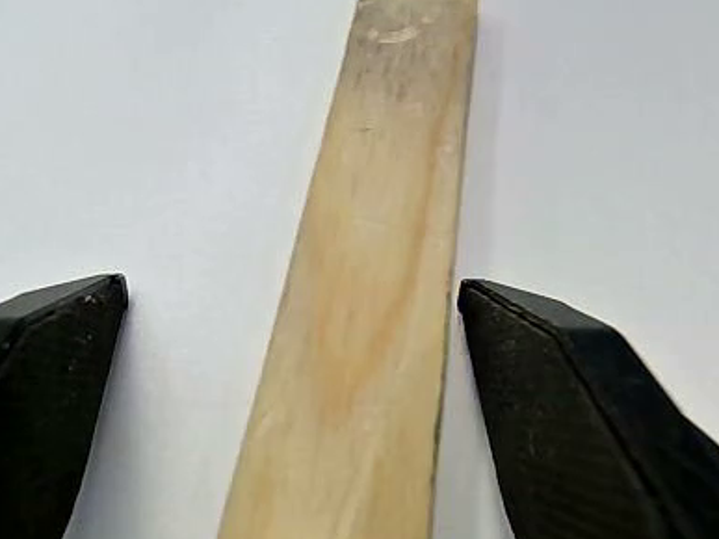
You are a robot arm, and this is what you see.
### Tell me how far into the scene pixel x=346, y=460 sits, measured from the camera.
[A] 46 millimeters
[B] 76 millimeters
B

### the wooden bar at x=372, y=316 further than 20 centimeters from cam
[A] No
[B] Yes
A

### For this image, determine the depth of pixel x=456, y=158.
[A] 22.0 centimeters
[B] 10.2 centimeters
B

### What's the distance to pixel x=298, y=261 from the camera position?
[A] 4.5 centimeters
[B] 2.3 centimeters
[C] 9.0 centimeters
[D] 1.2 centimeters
C

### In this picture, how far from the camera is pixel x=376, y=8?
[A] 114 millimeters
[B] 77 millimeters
A

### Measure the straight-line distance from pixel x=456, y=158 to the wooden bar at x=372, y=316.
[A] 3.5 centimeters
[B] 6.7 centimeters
A

